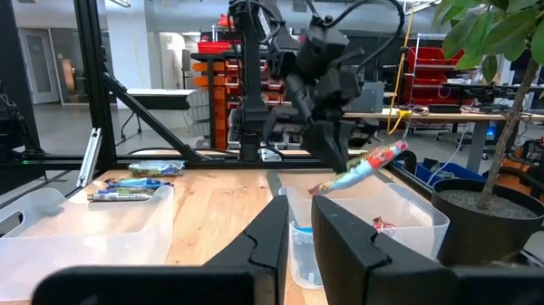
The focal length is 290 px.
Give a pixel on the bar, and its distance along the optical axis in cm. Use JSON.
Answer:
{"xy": [365, 166], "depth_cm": 36.6}

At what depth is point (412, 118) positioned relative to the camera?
231.3 centimetres

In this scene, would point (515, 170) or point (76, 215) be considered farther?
point (515, 170)

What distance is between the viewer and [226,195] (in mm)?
601

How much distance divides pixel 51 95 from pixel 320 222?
5.368 metres

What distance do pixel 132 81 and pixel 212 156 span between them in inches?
178.57

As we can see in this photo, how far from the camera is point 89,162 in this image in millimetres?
624

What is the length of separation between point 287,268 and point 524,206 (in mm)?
313

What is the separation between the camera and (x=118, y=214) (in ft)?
1.531

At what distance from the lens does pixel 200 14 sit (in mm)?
4595

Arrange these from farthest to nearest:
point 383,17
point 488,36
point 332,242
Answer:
point 383,17 > point 488,36 > point 332,242

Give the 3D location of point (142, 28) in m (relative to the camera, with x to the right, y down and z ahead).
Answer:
(-2.006, -1.926, 4.539)

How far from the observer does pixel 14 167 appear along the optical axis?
0.664m

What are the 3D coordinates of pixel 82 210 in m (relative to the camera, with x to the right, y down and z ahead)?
(-0.301, 0.093, 0.462)

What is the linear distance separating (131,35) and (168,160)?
4.629 meters

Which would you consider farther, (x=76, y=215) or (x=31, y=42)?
(x=31, y=42)

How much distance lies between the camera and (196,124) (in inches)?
104.27

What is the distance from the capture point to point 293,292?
33.7 cm
